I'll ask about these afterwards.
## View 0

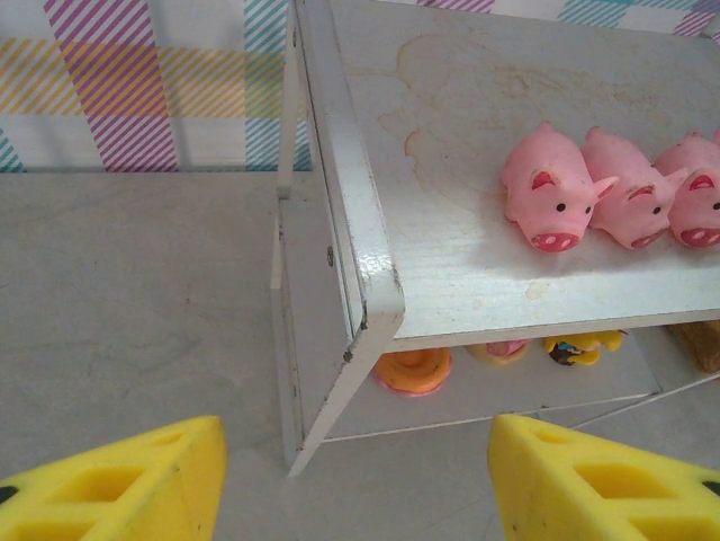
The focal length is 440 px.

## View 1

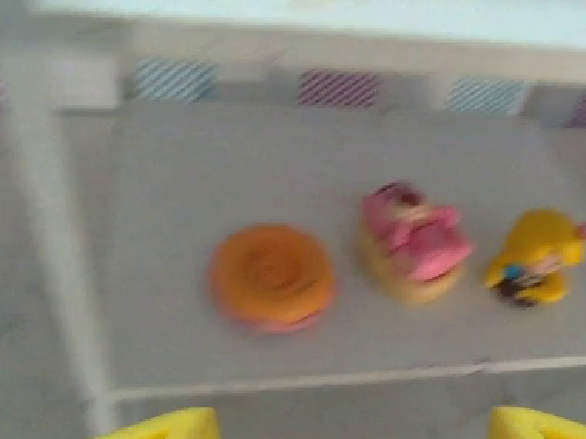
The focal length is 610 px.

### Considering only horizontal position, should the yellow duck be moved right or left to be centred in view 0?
Left.

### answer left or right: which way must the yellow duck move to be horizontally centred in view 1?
Left.

